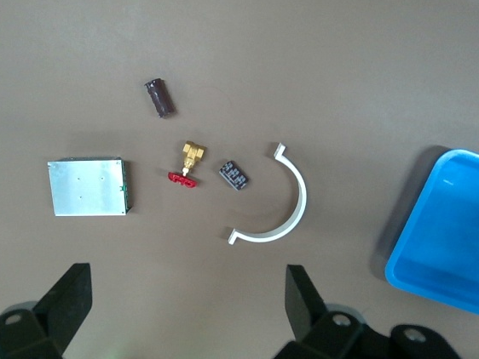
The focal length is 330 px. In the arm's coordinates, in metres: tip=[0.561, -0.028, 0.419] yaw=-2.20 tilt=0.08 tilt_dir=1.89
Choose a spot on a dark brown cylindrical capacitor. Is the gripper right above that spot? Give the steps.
Dark brown cylindrical capacitor: pixel (156, 87)
Going straight down, the gripper lands at: (214, 157)
Offset right in the image ≈ -0.092 m
Offset up in the image ≈ 0.121 m
Image right, in the arm's axes = (cos(yaw), sin(yaw)) = (cos(-2.20), sin(-2.20)) = (-0.589, -0.808)
Image up, in the arm's axes = (-sin(yaw), cos(yaw)) = (0.808, -0.589)
Move = offset right × image right + offset up × image up = -0.092 × (-0.589, -0.808) + 0.121 × (0.808, -0.589) = (0.152, 0.003) m
New position = tip + move = (0.561, -0.028) + (0.152, 0.003) = (0.713, -0.025) m
Length of the move = √(0.152² + 0.003²) = 0.152 m
Lined up (within 0.02 m)? 0.152 ≥ 0.02, so no
